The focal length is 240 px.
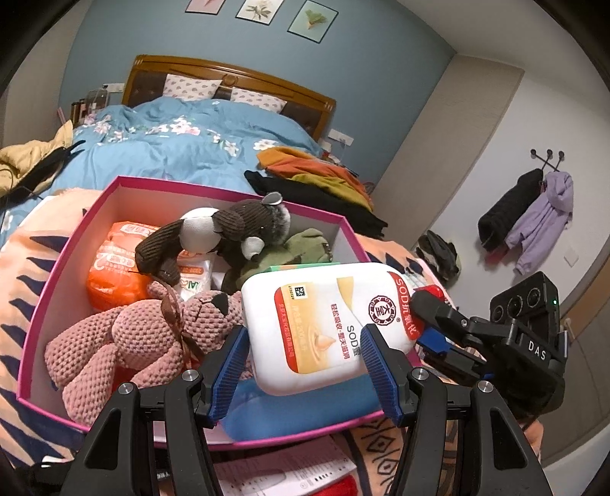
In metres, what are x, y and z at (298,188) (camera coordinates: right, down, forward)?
(-0.027, -0.277, 0.773)

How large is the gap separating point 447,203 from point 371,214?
3.741 ft

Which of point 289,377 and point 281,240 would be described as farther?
point 281,240

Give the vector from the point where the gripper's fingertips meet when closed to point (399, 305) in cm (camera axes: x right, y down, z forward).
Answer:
(5.6, -1.3, 0.2)

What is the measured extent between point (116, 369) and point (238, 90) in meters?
1.873

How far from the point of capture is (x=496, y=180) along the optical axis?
1.158m

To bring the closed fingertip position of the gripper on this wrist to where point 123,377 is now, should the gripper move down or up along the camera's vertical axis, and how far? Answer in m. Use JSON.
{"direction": "down", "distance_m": 0.047}

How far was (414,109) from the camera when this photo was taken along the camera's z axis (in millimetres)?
1751

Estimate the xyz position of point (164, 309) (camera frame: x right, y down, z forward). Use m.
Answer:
(-0.094, 0.027, 0.135)

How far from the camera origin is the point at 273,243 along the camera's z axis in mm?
248

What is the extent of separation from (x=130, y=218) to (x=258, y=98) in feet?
5.418

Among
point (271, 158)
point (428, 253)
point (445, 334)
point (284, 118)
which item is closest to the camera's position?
point (445, 334)

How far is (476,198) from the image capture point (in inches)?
51.94

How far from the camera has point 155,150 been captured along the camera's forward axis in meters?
0.563

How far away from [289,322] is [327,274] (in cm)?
3.3

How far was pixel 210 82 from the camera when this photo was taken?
1.195 meters

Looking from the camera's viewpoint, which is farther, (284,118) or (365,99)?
(365,99)

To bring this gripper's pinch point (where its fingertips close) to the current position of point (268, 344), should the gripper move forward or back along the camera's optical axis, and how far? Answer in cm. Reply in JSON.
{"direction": "back", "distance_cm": 2.7}

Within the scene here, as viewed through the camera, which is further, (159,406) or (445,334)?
(445,334)

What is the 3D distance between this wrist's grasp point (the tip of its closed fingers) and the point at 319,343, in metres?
0.023

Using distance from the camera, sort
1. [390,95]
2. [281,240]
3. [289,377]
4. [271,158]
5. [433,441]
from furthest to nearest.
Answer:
1. [390,95]
2. [271,158]
3. [281,240]
4. [289,377]
5. [433,441]

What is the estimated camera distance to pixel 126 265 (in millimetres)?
157

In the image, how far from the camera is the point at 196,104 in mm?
1084

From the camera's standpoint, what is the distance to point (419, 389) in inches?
2.64

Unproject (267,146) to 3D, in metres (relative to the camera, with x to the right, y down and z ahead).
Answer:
(-0.201, -0.633, 1.083)

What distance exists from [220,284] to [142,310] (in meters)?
0.099

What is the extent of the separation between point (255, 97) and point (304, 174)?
1087 mm
